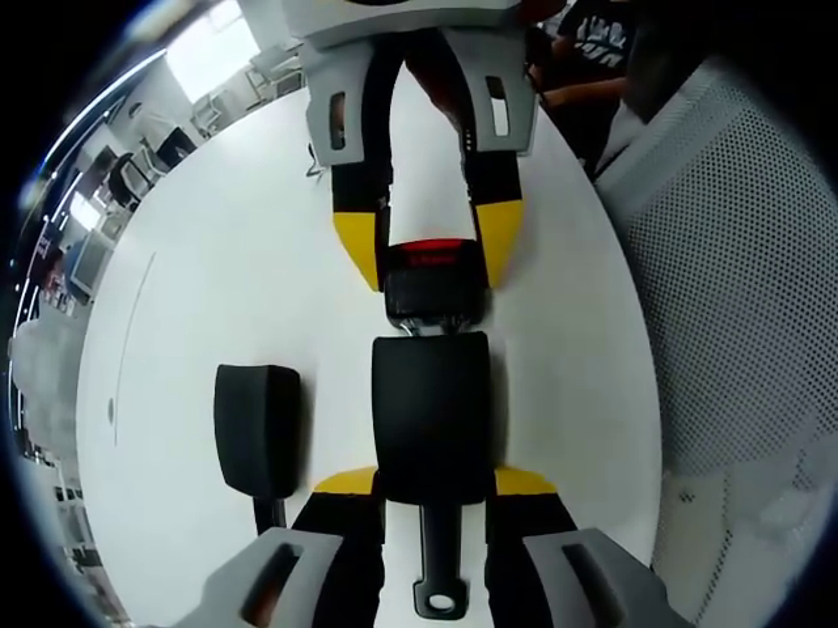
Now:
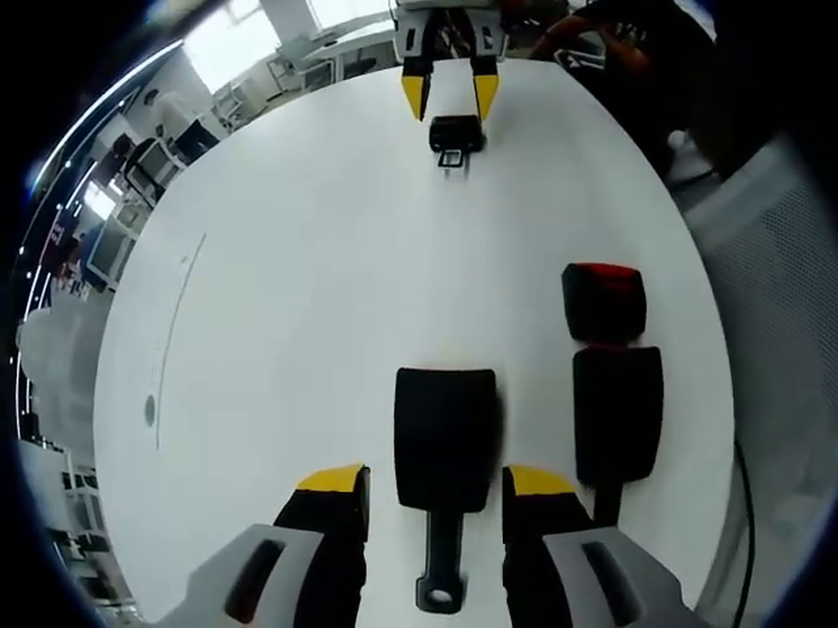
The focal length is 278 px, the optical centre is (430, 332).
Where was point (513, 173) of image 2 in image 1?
hidden
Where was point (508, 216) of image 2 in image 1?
hidden
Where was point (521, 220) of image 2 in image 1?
hidden
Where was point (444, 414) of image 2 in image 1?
[238, 393]
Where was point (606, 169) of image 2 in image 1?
hidden
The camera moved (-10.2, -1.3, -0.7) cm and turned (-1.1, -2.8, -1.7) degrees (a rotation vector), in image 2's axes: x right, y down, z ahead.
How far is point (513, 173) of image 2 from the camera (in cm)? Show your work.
Match in image 1: hidden, so can't triangulate
Depth by eye ≈ 20.8 cm
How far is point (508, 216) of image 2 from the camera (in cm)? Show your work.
Match in image 1: hidden, so can't triangulate
Depth by eye ≈ 19.4 cm
